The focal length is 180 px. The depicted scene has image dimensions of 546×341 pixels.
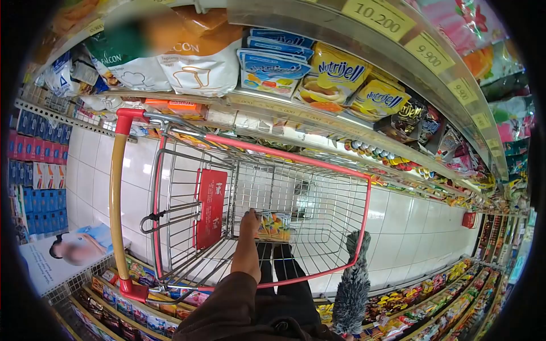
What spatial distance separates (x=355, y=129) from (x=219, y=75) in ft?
0.919

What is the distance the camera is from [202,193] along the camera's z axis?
47.1 cm

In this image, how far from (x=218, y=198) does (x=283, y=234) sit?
1.085 ft

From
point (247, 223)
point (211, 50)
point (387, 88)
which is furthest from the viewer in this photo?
point (247, 223)

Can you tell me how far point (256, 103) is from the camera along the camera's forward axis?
30.7 cm

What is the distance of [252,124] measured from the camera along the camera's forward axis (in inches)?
20.94

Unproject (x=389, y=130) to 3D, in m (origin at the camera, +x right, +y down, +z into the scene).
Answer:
(0.247, -0.080, 0.316)

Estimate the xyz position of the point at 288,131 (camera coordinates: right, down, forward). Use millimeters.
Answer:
(40, -112, 545)

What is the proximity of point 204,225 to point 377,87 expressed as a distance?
1.846 feet

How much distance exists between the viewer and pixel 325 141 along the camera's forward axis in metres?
0.564

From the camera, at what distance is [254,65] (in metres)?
0.227

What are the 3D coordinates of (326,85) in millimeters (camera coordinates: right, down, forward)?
(87, -139, 265)

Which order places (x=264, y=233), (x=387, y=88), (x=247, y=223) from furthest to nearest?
1. (x=264, y=233)
2. (x=247, y=223)
3. (x=387, y=88)

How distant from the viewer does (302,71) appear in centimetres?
23.5

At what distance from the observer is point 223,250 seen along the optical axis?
58.6 cm

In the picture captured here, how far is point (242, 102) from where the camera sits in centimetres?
30.8

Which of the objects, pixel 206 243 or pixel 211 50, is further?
pixel 206 243

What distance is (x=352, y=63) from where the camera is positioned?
0.718 ft

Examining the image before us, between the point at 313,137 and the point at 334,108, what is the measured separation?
26.1 centimetres

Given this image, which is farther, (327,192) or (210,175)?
(327,192)

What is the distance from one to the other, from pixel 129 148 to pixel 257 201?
4.161ft

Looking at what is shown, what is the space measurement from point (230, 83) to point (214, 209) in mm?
417

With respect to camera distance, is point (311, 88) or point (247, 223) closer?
point (311, 88)
